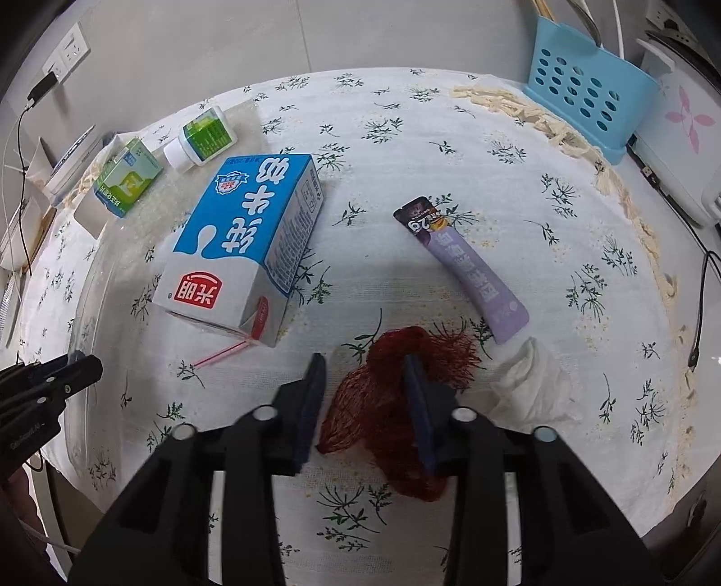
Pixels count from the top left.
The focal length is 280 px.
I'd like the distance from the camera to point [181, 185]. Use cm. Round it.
21 cm
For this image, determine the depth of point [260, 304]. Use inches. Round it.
5 in
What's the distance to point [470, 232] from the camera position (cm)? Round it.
17 cm
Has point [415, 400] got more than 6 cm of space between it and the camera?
Yes
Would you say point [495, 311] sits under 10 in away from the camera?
Yes
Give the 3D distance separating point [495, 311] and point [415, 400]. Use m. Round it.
0.08 m
